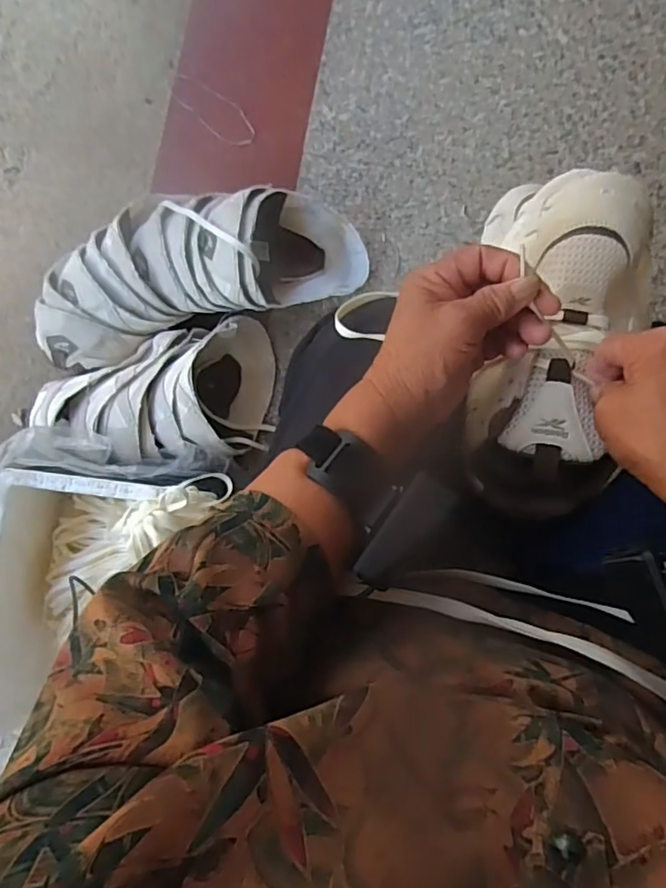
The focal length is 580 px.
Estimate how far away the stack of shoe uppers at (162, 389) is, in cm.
78.8
